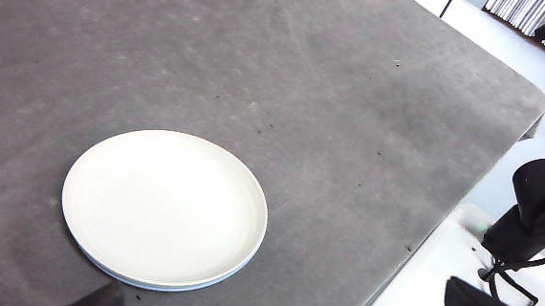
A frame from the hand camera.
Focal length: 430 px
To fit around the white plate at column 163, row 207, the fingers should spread 8 in.
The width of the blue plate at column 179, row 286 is 8 in.
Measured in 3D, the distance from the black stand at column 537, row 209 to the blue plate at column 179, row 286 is 16 in.
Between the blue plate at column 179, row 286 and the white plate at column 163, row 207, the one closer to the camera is the blue plate.
